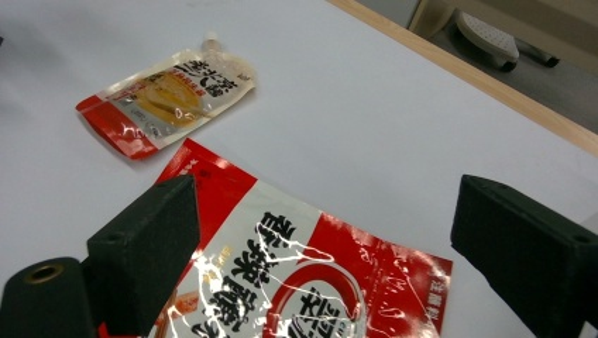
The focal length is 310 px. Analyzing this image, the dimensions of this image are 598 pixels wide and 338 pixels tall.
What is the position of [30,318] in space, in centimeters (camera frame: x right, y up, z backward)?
(-4.2, -2.3, -4.7)

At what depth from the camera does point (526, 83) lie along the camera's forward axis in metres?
1.548

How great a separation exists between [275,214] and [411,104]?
0.215 m

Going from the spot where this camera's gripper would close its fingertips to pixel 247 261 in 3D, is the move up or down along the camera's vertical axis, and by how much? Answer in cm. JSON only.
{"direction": "down", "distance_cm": 5.5}

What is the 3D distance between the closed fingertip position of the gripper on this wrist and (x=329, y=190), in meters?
0.148

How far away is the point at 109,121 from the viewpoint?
247 millimetres

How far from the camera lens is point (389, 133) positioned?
313mm

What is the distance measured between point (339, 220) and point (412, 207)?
0.070m

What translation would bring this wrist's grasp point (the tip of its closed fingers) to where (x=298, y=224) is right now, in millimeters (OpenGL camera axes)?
(-9, -35, -114)

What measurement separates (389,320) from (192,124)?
0.219 m

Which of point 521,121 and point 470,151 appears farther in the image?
point 521,121

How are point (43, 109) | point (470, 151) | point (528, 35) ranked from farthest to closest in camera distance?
point (528, 35) > point (470, 151) > point (43, 109)

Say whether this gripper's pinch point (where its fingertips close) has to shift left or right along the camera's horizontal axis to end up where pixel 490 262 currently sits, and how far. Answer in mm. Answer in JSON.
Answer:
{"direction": "right", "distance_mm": 42}

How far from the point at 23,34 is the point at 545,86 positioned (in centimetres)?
201.3

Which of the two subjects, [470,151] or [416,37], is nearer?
[470,151]

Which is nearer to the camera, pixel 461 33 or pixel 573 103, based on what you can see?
pixel 573 103

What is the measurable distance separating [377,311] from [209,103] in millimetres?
221

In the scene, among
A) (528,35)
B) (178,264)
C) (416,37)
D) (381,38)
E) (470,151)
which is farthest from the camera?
(528,35)

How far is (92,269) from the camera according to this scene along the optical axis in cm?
6.0

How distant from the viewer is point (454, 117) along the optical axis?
344mm

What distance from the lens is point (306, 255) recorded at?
216 millimetres

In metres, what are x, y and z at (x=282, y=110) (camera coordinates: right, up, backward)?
(-0.016, 0.058, -0.308)

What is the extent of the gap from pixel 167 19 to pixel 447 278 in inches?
15.93

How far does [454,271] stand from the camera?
233 mm

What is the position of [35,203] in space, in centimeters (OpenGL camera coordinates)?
(-18.5, -2.5, -21.4)

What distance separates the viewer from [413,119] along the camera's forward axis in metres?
0.332

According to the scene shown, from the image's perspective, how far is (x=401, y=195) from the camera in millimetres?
268
